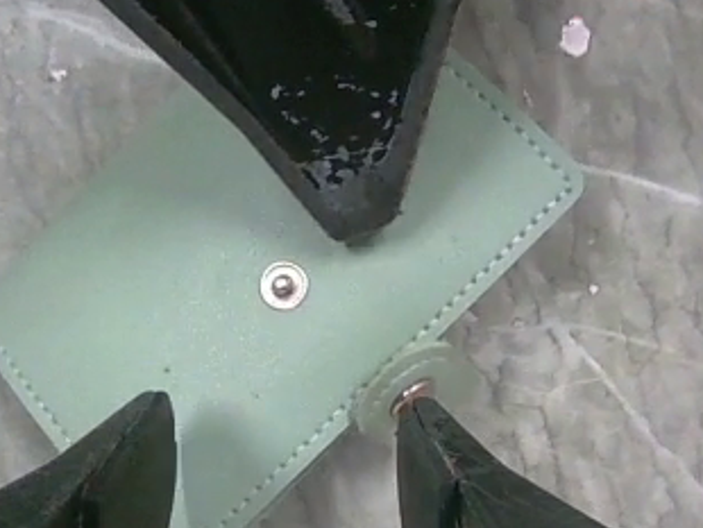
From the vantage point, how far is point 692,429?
20.2 cm

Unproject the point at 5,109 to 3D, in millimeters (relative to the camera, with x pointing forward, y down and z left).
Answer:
(196, -34, 77)

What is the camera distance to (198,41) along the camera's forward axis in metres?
0.128

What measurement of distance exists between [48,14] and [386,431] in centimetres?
11.8

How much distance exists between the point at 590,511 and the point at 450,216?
83 millimetres

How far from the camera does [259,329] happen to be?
16.6 centimetres

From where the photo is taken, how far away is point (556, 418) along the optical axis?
0.200 metres

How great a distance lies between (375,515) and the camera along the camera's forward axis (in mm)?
199

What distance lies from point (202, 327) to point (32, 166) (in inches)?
2.42

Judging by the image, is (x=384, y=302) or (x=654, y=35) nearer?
(x=384, y=302)

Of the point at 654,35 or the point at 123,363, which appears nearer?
the point at 123,363

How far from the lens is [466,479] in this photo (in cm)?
10.3

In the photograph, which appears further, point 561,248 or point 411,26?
point 561,248

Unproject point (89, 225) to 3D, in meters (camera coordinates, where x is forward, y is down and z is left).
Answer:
(0.178, -0.008, 0.053)

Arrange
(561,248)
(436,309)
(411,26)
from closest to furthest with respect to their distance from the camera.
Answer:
(411,26)
(436,309)
(561,248)

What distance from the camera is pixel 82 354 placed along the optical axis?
0.564 ft

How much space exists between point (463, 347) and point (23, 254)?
3.80 inches

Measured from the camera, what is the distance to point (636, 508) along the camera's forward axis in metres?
0.201

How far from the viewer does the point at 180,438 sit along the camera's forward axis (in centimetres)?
16.5

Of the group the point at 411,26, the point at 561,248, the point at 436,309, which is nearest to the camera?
the point at 411,26

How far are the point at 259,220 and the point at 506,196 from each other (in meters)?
0.046

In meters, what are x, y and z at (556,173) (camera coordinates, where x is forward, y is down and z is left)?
(0.161, -0.016, -0.036)

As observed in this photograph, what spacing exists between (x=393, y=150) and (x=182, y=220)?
0.053 meters
